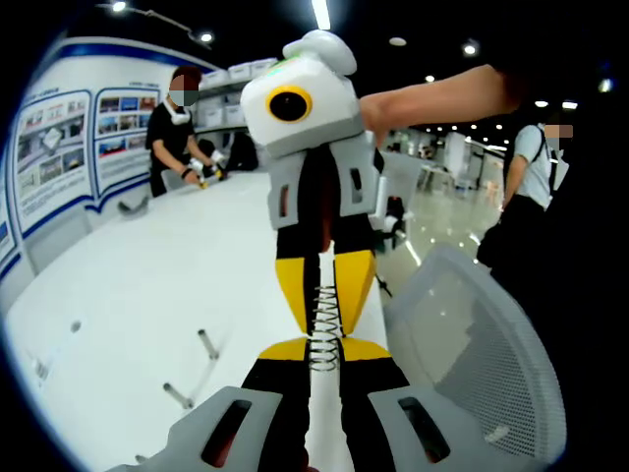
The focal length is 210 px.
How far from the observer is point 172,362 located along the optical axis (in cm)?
20.9

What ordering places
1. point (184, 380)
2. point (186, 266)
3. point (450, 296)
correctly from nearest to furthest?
point (184, 380) → point (450, 296) → point (186, 266)

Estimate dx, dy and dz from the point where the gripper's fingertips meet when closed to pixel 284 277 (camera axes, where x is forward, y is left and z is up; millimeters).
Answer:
(7, 24, 36)

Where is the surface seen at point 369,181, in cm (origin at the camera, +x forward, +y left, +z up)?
(12.0, -3.1, 3.6)

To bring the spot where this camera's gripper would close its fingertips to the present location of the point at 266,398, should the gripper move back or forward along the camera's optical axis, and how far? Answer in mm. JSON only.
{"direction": "back", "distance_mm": 65}

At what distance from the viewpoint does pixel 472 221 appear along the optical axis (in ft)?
10.701

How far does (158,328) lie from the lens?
0.832ft

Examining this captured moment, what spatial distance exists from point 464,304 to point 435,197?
523.8 cm

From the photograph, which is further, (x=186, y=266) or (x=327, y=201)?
(x=186, y=266)

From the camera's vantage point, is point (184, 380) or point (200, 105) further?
point (200, 105)

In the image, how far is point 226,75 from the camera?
1.745 meters

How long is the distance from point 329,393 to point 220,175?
145.1 cm

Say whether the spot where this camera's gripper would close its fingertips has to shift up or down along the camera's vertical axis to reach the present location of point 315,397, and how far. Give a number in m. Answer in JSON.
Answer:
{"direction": "down", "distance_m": 0.134}

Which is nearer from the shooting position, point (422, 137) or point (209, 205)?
point (209, 205)

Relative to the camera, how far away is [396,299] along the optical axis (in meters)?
0.341

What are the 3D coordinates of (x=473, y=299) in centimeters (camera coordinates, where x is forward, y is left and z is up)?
(21.1, -20.5, -7.7)

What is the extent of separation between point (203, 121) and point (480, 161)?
22.273ft

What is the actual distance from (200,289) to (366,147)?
0.387 meters

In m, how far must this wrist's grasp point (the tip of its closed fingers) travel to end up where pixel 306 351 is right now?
0.030

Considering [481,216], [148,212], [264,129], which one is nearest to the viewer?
[264,129]

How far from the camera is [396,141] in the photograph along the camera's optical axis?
5160 mm

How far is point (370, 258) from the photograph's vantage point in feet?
0.353

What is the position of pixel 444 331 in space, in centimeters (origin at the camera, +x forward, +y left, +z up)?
(24.0, -18.3, -13.2)

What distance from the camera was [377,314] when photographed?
33.8 cm

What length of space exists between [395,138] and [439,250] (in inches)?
237.00

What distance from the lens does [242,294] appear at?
0.364 m

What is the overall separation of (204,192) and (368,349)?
1210 millimetres
